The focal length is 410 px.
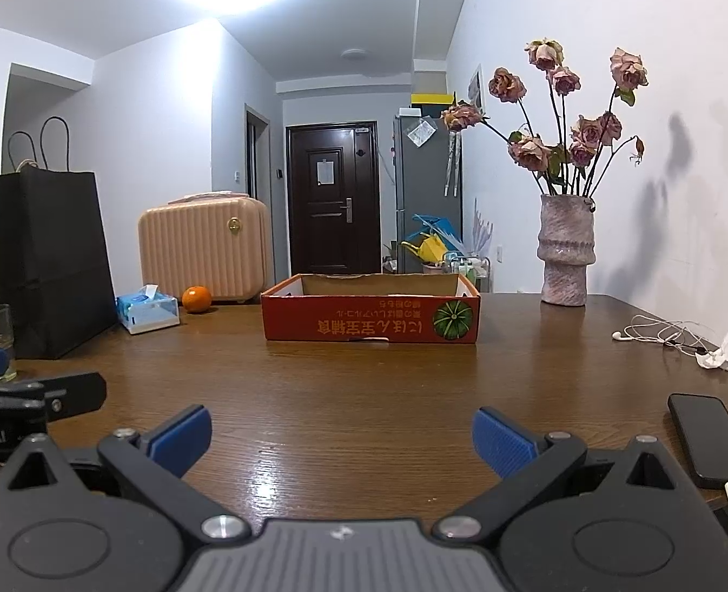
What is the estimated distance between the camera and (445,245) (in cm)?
297.0

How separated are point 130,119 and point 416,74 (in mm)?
2799

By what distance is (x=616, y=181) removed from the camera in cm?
87.2

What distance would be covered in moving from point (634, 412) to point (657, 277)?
0.544m

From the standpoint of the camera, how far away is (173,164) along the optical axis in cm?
290.7

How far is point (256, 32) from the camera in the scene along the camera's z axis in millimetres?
3090

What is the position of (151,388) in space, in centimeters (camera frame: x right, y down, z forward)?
(-25.7, 11.1, 43.0)

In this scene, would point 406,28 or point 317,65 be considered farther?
point 317,65

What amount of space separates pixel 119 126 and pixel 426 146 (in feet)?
8.900

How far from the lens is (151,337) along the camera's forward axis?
63.9cm

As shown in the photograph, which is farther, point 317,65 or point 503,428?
point 317,65

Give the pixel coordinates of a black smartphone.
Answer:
[710, 440]

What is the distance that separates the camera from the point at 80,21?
2047mm

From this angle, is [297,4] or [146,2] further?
[297,4]

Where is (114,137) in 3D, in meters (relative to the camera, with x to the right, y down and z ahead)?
(-2.184, -1.436, 2.869)

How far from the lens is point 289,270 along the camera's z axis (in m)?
5.301

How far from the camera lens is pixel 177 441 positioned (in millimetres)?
104

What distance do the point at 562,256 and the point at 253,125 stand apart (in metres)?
4.083
